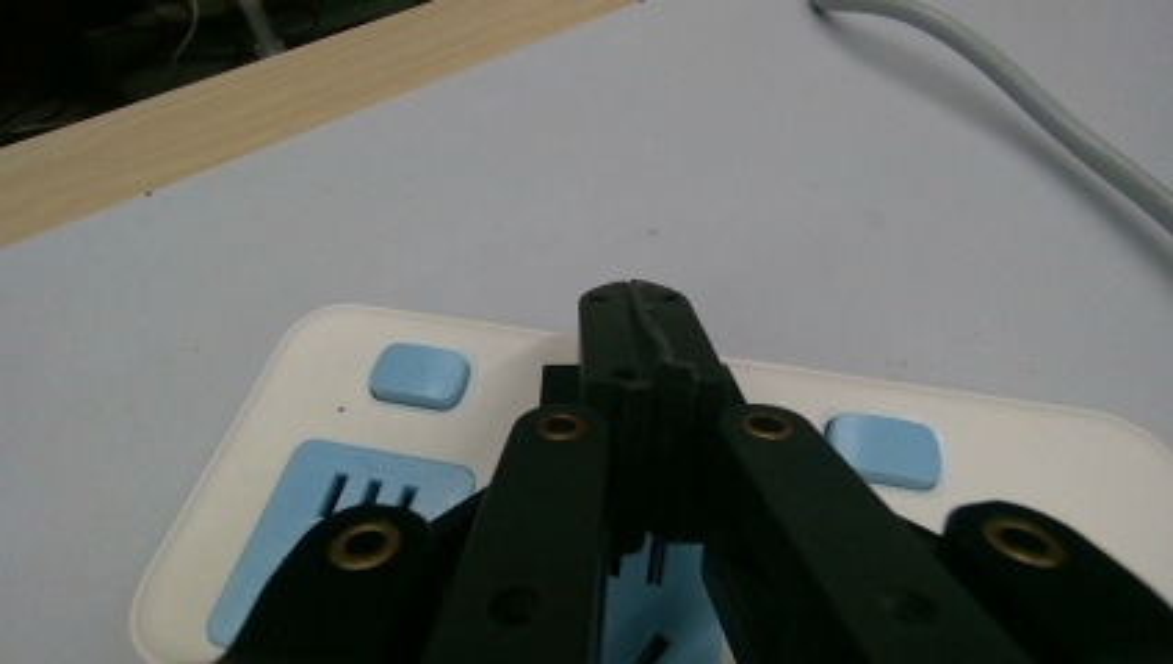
Would the blue switch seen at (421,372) have to move leftward in the image to sit directly above or below the white power strip?
Answer:
no
Taking max over x of the image's centre point and the white power strip, which would be picked, the centre or the object?
Answer:
the object
